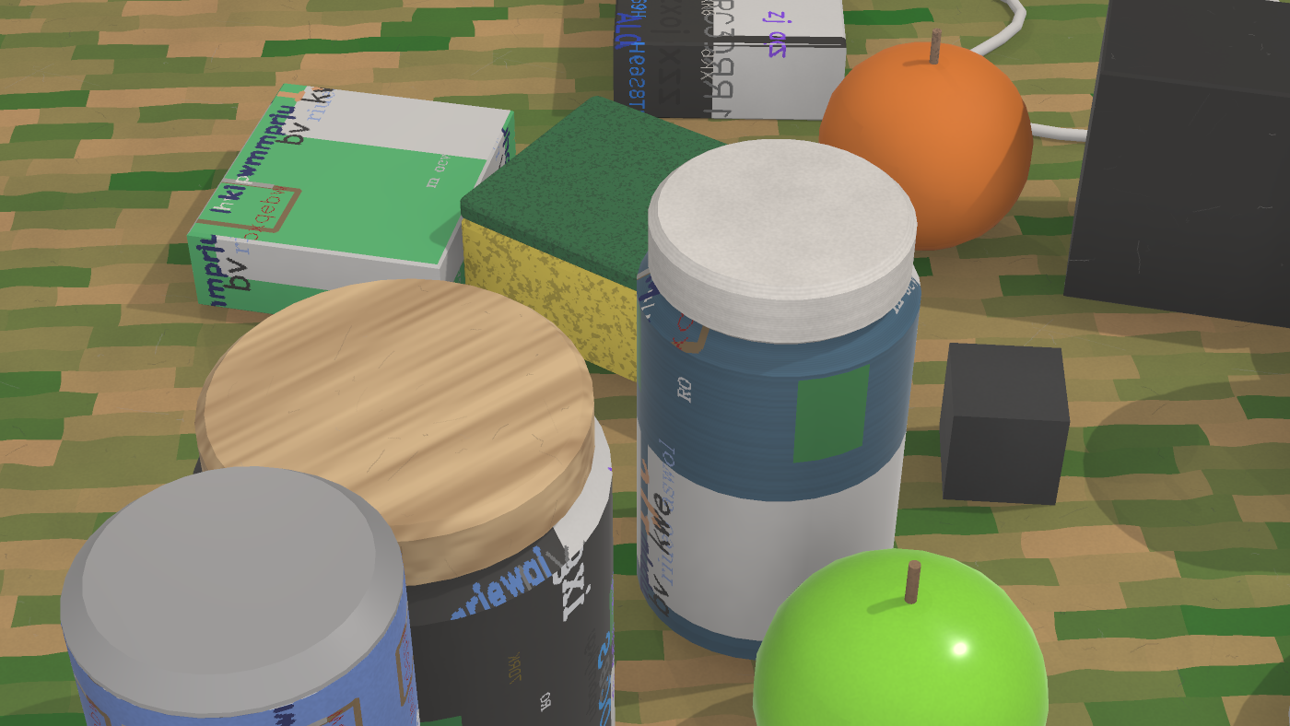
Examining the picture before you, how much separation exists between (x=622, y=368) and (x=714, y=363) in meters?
0.135

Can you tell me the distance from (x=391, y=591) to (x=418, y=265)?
24.7cm

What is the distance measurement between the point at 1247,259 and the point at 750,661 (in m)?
0.189

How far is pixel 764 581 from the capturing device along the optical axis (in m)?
0.463

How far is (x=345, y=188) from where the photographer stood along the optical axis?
588 millimetres

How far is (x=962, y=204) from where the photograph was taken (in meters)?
0.577

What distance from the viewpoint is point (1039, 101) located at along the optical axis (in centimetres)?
67.0

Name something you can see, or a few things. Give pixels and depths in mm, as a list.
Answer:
- cube [1003, 424]: 511 mm

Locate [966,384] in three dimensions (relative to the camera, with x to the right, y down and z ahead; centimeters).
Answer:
(8.0, 0.5, 52.0)

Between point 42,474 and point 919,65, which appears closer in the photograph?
point 42,474

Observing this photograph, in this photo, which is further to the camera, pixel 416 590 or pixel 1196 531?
pixel 1196 531

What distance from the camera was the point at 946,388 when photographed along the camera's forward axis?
0.533 meters

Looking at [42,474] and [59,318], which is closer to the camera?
[42,474]

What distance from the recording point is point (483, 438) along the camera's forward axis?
37.8cm

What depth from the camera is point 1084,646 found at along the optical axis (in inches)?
19.32

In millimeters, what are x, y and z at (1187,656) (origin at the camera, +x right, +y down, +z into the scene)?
(127, 69, 488)

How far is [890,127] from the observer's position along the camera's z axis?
0.573 metres
